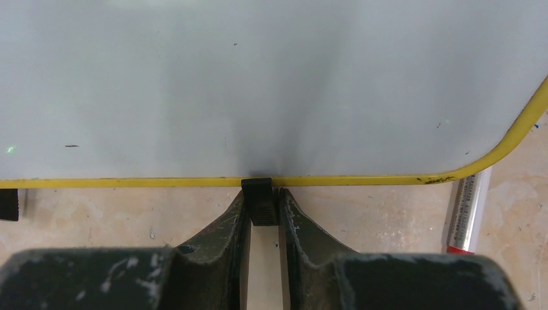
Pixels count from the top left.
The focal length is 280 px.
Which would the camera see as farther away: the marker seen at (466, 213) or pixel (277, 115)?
the marker seen at (466, 213)
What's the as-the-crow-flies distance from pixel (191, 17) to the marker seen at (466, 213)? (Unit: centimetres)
14.5 centimetres
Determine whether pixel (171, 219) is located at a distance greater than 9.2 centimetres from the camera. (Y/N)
Y
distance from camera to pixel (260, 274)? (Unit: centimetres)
15.0 centimetres
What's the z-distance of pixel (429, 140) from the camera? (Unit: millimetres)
100 millimetres
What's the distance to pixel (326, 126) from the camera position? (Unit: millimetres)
97 millimetres
